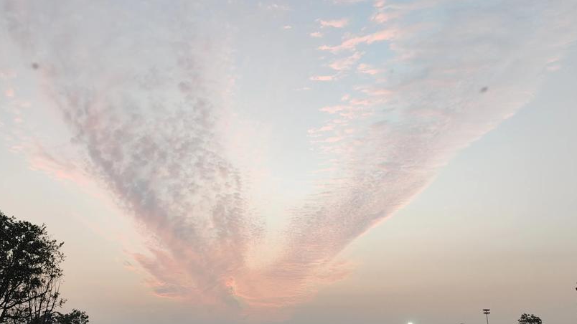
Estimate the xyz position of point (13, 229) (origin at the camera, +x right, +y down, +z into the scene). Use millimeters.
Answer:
(-26472, 6546, 46055)

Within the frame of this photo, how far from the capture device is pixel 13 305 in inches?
1876

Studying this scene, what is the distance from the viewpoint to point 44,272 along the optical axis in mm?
49951

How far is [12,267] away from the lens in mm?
45522

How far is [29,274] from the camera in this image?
155 ft

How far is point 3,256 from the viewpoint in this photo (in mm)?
45353

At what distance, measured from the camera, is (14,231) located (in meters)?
46.0

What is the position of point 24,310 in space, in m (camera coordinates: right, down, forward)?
(-30.04, 16.92, 53.90)

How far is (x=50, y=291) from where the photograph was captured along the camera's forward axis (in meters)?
66.4

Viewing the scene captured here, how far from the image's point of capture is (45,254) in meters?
48.8

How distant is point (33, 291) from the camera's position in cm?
4959
